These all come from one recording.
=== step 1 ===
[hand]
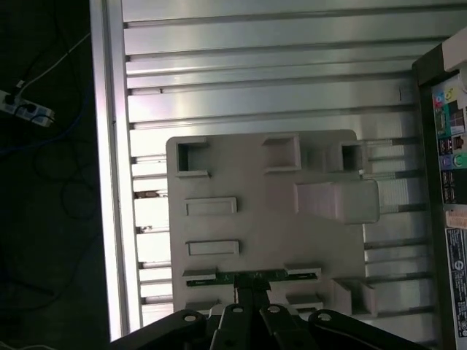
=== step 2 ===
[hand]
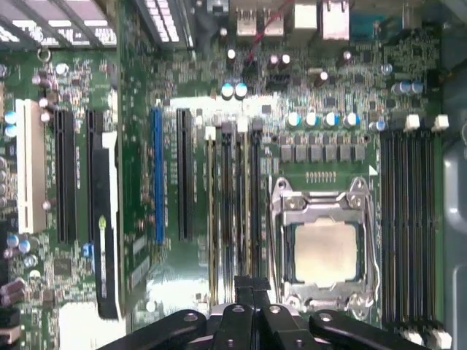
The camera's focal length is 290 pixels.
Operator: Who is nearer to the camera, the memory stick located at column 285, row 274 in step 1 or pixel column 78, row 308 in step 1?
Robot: memory stick located at column 285, row 274 in step 1
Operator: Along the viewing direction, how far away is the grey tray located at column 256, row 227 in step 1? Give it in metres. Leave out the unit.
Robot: 0.322
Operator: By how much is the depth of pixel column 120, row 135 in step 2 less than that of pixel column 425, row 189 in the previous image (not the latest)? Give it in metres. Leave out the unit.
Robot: 0.195
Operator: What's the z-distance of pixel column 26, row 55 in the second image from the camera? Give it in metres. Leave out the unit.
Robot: 0.197
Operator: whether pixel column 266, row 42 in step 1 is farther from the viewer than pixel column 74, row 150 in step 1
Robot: No
